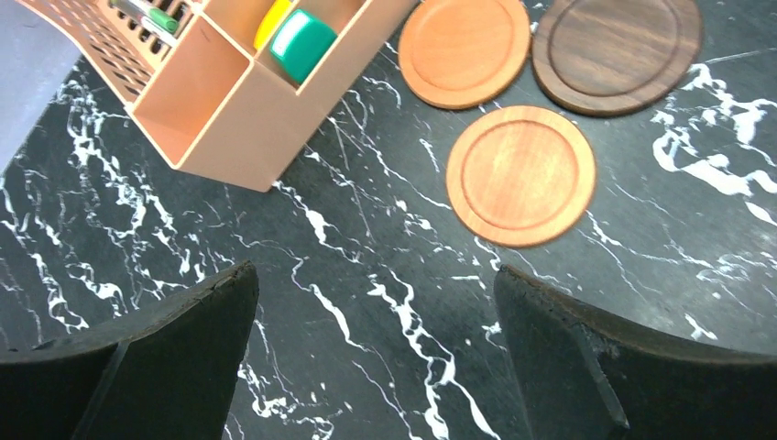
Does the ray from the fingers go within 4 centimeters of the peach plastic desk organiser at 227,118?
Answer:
nope
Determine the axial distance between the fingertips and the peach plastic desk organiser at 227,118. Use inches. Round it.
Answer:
5 inches
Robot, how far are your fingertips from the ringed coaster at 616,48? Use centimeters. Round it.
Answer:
21 centimeters
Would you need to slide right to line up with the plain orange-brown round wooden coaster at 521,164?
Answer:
yep
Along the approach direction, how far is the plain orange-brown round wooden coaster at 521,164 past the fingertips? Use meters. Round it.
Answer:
0.11 meters
